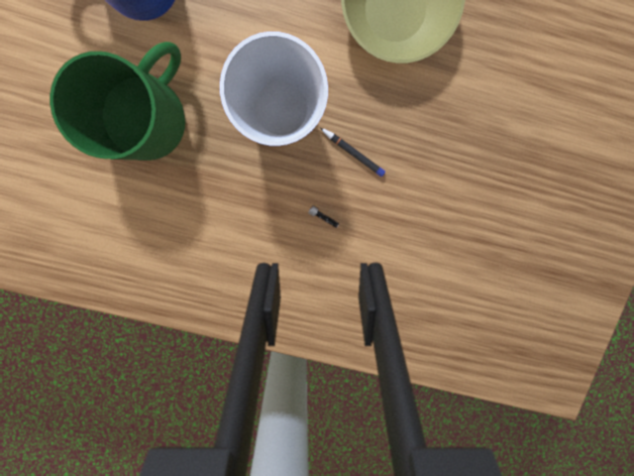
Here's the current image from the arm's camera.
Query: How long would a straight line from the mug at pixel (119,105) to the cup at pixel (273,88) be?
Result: It's about 6.5in.
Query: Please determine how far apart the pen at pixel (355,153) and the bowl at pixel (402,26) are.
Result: approx 5.5in
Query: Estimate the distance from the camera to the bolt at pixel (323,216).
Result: Roughly 16.7in from the viewpoint.
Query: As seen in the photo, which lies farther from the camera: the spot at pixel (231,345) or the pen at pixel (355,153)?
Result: I'd go with the spot at pixel (231,345).
